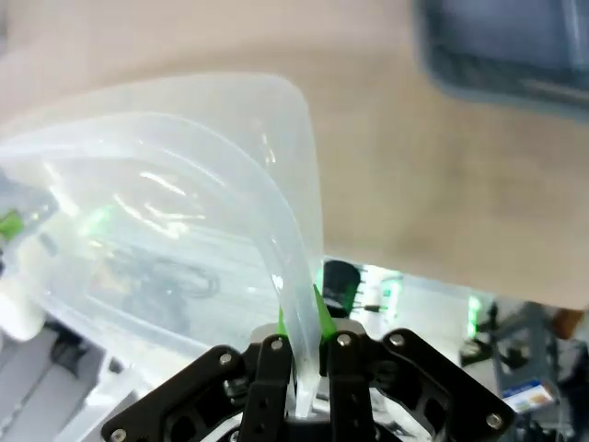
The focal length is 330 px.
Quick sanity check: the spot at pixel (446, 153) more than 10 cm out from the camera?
yes

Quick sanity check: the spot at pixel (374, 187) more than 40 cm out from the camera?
no

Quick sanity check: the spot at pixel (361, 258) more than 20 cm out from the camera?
yes

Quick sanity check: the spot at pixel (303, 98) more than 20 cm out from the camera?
yes

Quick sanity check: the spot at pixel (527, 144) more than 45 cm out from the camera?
no

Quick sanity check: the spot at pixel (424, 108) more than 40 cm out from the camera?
no

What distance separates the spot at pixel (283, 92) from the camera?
Around 30.7 cm.

